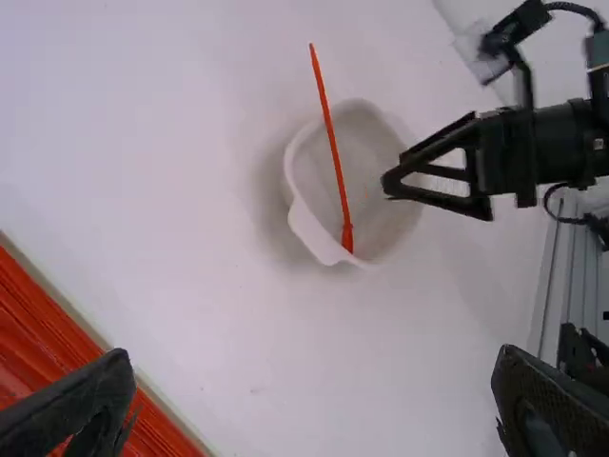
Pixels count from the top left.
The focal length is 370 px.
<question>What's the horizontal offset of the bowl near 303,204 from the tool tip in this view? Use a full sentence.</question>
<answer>To line the gripper up with the bowl near 303,204, it needs to move 0.8 cm left.</answer>
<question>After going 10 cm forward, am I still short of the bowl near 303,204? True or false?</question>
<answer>True.</answer>
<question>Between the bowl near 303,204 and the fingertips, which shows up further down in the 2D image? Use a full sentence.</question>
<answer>In the 2D image, the fingertips appear further down.</answer>
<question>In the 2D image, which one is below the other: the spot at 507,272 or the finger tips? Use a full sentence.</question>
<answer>In the 2D image, the finger tips are below the spot at 507,272.</answer>
